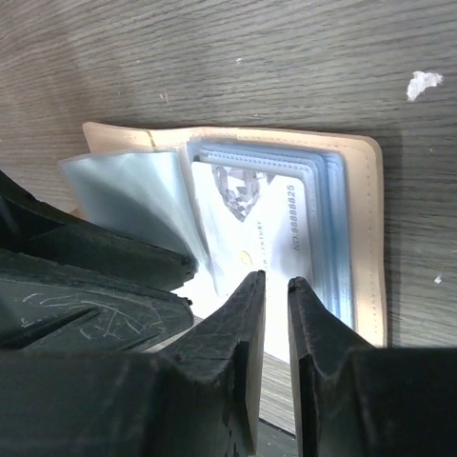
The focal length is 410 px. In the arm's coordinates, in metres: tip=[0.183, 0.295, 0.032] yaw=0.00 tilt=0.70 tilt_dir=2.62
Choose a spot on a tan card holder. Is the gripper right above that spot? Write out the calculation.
Tan card holder: at (110, 138)
Where the gripper would land: (307, 255)
Offset right in the picture ≈ -0.109 m
Offset up in the picture ≈ 0.029 m
Picture right, in the arm's axes = (cos(yaw), sin(yaw)) = (cos(0.00), sin(0.00)) = (1.000, 0.000)
Picture up, in the arm's axes = (-sin(yaw), cos(yaw)) = (0.000, 1.000)
Move = offset right × picture right + offset up × picture up = -0.109 × (1.000, 0.000) + 0.029 × (0.000, 1.000) = (-0.109, 0.029) m
New position = tip + move = (0.183, 0.295) + (-0.109, 0.029) = (0.074, 0.324) m
Distance to move = √((-0.109)² + 0.029²) = 0.113 m
Lined up (within 0.02 m)? 0.113 ≥ 0.02, so no
